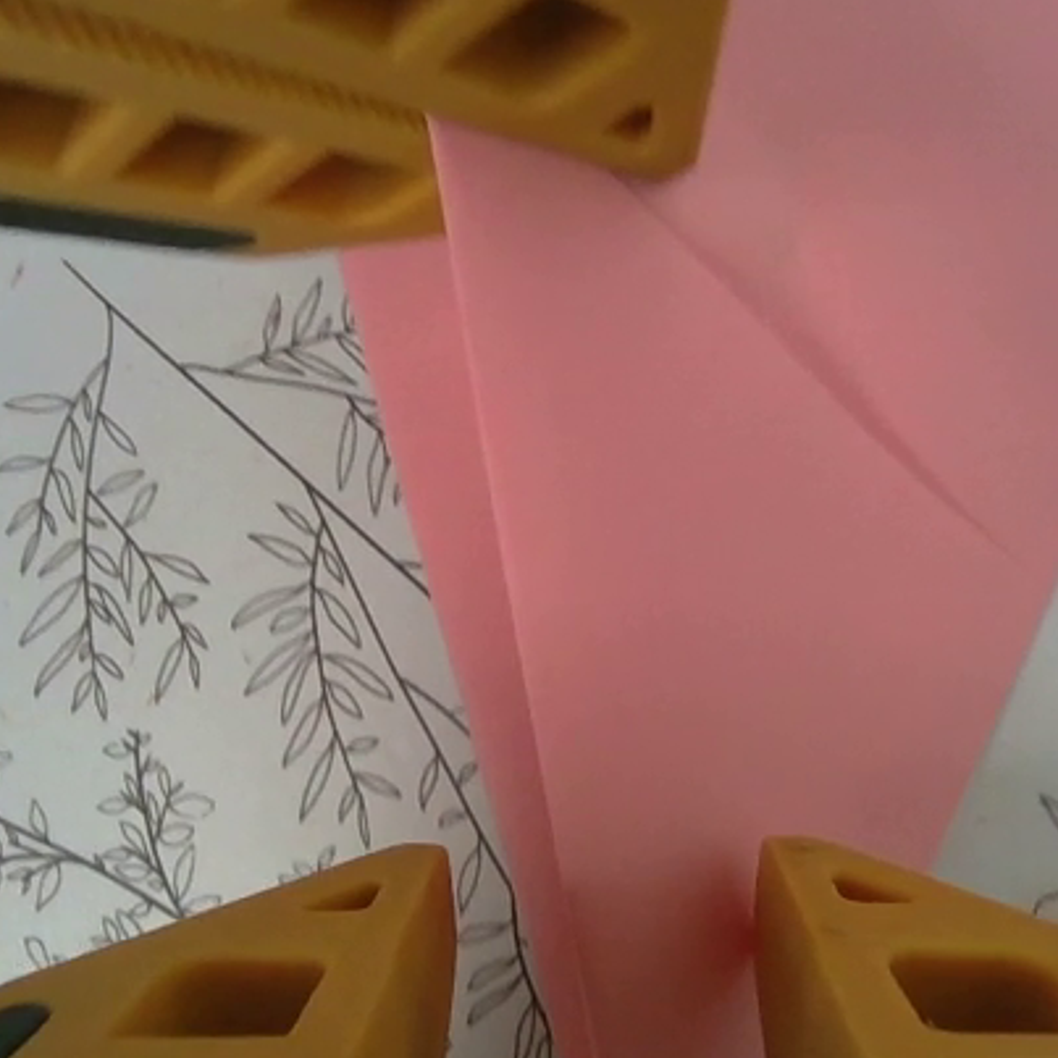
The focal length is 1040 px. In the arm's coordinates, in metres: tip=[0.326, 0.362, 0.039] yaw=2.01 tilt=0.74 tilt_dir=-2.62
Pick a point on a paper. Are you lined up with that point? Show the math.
Paper: at (807, 494)
Spot straight below the gripper: (611, 889)
Gap right in the picture: about 0.021 m
Gap up in the picture: about 0.040 m
Picture right, in the arm's axes = (cos(yaw), sin(yaw)) = (cos(2.01), sin(2.01)) = (-0.425, 0.905)
Picture up, in the arm's axes = (-sin(yaw), cos(yaw)) = (-0.905, -0.425)
Move = gap right * picture right + gap up * picture up = 0.021 * (-0.425, 0.905) + 0.040 * (-0.905, -0.425) = (-0.045, 0.002) m
Target = tip + move = (0.326, 0.362) + (-0.045, 0.002) = (0.281, 0.364) m
Distance to move = sqrt((-0.045)^2 + 0.002^2) = 0.045 m
Lined up (within 0.02 m)? 0.045 >= 0.02, so no
